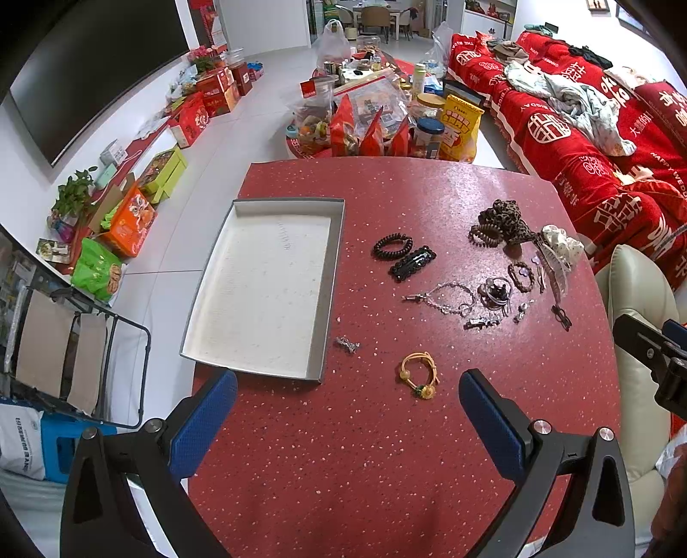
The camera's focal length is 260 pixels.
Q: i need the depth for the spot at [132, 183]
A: 101.4 centimeters
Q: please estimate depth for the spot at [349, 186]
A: 48.3 centimeters
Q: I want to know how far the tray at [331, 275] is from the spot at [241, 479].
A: 32.7 centimeters
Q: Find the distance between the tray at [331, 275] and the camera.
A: 39.5 centimeters
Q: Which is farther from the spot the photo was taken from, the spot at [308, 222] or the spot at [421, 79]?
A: The spot at [421, 79]
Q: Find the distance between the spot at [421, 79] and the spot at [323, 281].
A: 100.1 centimeters
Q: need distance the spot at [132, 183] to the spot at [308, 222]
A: 135.3 centimeters
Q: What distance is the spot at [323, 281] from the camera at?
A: 39.1 centimeters
